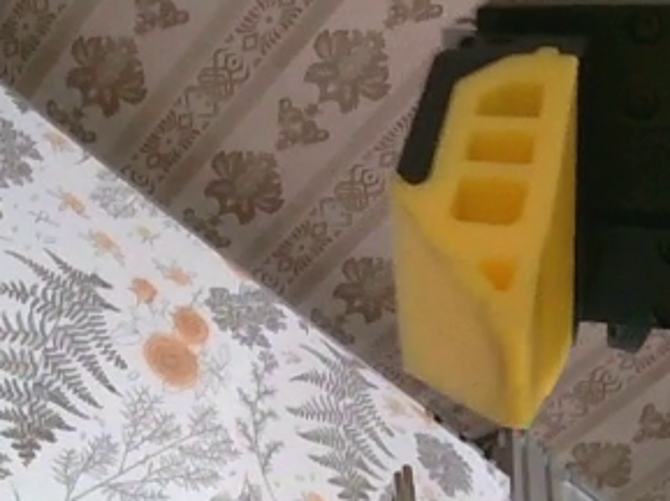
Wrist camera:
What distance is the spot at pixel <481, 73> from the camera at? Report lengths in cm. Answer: approximately 15.6 cm
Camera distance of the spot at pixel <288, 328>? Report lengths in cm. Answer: approximately 69.9 cm
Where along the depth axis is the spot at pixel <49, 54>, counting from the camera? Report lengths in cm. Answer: approximately 73.1 cm
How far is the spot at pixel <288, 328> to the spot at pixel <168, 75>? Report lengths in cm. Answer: approximately 22.2 cm
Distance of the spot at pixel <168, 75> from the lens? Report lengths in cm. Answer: approximately 72.4 cm
